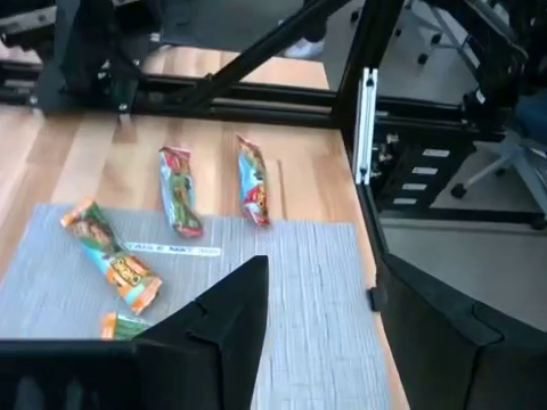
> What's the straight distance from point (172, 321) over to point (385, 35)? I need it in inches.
roughly 17.8 inches
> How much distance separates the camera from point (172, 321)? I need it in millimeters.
roughly 67 millimeters
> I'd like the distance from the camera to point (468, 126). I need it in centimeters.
roughly 59.8 centimeters
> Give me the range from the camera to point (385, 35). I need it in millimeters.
roughly 431 millimeters
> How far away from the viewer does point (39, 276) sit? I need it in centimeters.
roughly 36.0 centimeters
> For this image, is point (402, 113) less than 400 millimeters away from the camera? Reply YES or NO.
NO
